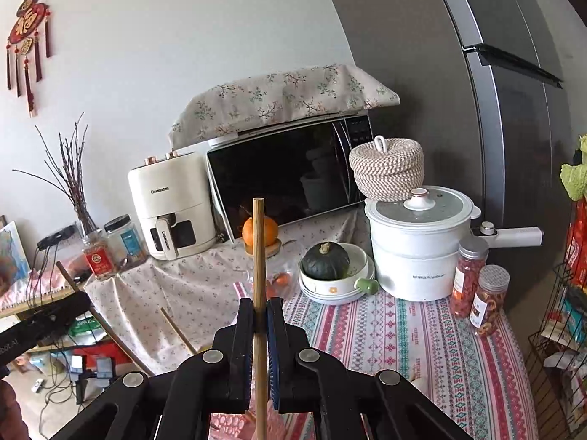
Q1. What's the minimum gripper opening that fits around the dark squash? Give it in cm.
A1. 10.5

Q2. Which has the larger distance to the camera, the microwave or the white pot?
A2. microwave

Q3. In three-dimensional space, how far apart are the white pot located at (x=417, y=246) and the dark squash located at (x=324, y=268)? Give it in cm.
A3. 19.1

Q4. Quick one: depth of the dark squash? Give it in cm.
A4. 50.8

